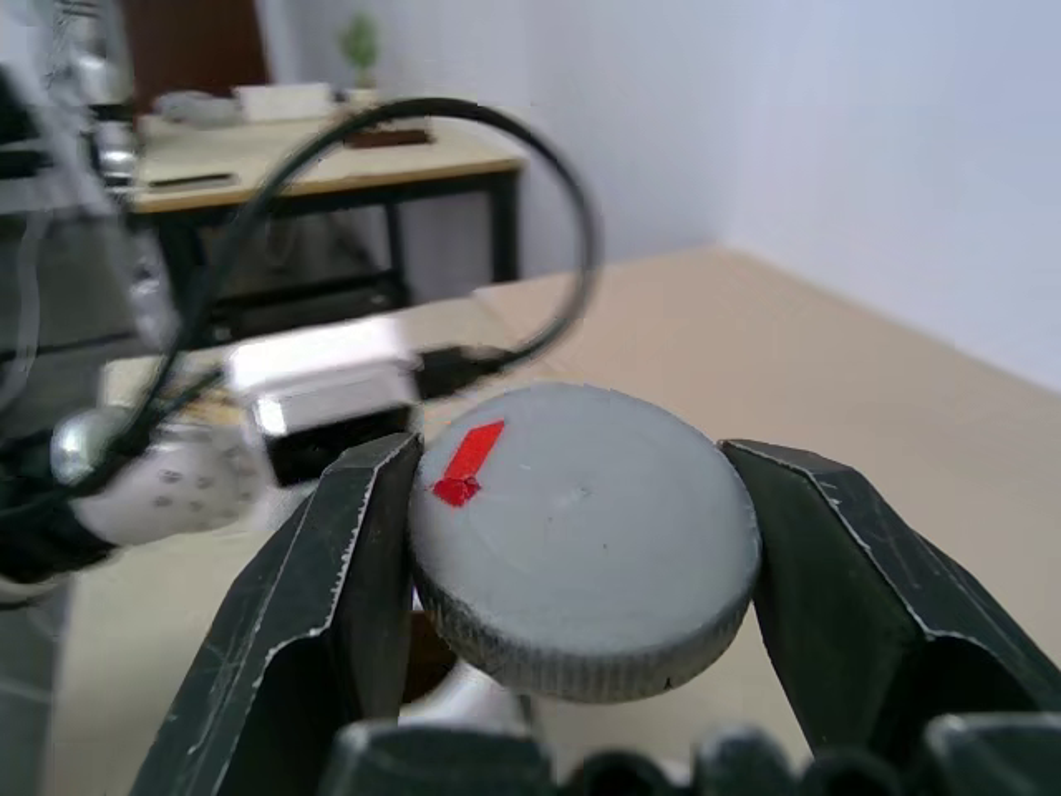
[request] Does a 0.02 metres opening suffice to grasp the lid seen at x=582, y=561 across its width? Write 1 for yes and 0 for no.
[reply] 0
